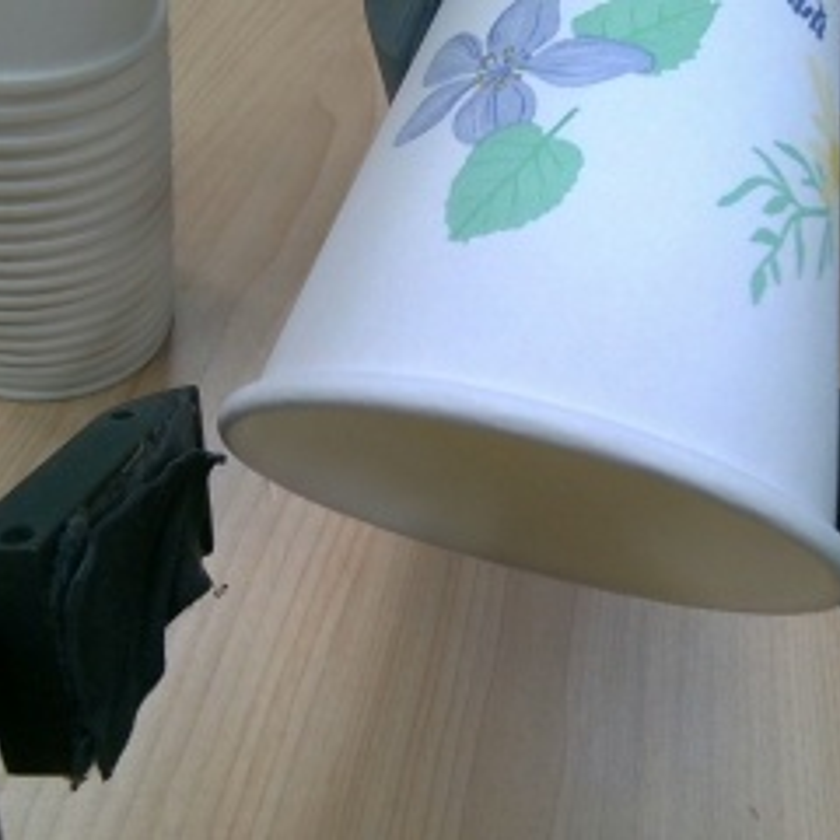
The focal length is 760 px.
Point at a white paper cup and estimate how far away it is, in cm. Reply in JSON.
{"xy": [544, 390], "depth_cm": 6.3}
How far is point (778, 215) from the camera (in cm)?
7.4
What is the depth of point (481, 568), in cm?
21.0
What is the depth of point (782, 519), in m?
0.065
